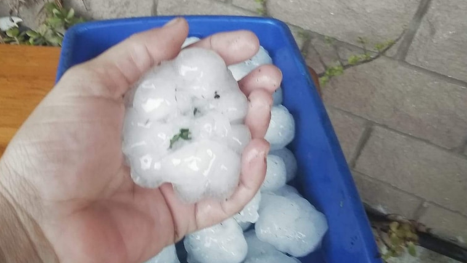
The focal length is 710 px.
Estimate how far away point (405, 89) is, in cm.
55.3
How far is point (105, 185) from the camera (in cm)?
41.0
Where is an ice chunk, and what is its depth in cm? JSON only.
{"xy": [187, 127], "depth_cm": 41.1}
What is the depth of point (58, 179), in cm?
38.1
